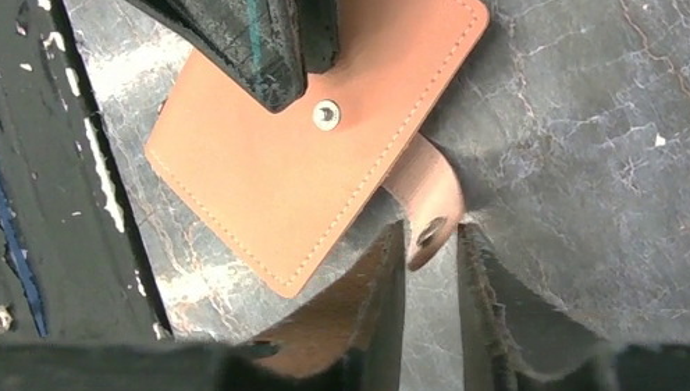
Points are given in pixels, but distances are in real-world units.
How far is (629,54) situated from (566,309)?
7.7cm

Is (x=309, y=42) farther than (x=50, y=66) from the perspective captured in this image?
No

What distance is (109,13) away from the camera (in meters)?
0.236

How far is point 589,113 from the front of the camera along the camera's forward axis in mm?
162

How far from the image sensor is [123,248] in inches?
10.09

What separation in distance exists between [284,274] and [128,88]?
10.4 centimetres

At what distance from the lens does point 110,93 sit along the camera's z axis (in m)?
0.244

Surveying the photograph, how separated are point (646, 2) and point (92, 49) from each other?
200 mm

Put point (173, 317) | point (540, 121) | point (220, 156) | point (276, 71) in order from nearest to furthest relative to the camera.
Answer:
point (276, 71) < point (540, 121) < point (220, 156) < point (173, 317)

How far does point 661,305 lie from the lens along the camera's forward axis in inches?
6.41

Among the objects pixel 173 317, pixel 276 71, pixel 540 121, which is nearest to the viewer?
pixel 276 71

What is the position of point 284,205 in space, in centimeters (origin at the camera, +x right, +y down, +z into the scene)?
(-1.7, 0.3, 18.7)

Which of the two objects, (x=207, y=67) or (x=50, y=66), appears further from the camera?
(x=50, y=66)

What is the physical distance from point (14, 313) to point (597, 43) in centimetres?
26.2

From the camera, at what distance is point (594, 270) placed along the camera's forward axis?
170 millimetres

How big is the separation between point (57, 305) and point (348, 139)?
0.559ft

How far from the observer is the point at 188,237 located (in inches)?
9.41

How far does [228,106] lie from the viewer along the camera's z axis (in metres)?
0.195

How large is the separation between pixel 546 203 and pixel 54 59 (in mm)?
199

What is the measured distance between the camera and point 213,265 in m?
0.236

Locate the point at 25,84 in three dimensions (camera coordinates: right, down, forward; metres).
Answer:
(-0.128, -0.046, 0.263)

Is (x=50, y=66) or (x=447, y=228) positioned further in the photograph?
(x=50, y=66)

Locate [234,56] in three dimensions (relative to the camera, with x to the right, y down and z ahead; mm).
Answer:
(-26, -33, 148)
